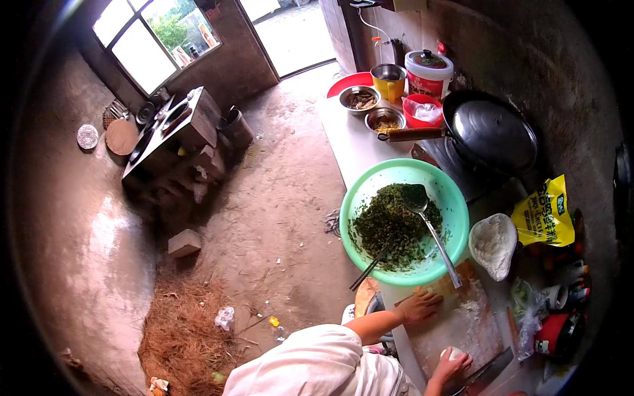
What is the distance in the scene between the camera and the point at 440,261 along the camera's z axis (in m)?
0.477

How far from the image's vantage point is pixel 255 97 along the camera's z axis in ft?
7.818

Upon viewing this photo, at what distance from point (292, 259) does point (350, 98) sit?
1137mm

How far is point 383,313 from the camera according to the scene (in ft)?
1.332

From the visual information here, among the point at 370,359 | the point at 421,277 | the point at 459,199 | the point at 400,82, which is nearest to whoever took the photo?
the point at 370,359

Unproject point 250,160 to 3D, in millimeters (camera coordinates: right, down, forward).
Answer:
(-714, -329, 1956)

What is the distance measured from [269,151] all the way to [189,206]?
1069 millimetres

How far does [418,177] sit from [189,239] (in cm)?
193.2

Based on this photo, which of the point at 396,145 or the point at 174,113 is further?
the point at 174,113

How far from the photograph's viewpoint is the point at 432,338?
406 millimetres

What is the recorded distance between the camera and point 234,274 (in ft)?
4.900

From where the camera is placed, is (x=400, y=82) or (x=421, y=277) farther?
(x=400, y=82)

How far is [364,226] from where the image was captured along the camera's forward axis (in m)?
0.604

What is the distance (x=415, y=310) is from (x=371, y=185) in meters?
0.405

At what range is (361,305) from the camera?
2.378ft

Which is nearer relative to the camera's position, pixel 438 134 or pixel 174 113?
pixel 438 134

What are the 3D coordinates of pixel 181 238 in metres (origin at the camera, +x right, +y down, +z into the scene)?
(-1.395, 0.450, 1.642)

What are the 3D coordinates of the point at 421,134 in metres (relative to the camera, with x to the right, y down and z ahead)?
(0.250, -0.147, 0.446)

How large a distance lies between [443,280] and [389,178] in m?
0.374

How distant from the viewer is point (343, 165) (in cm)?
75.0

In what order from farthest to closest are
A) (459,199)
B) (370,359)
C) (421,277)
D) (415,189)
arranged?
(415,189) > (459,199) > (421,277) > (370,359)

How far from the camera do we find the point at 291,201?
5.556ft

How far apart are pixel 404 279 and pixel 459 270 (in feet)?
0.693
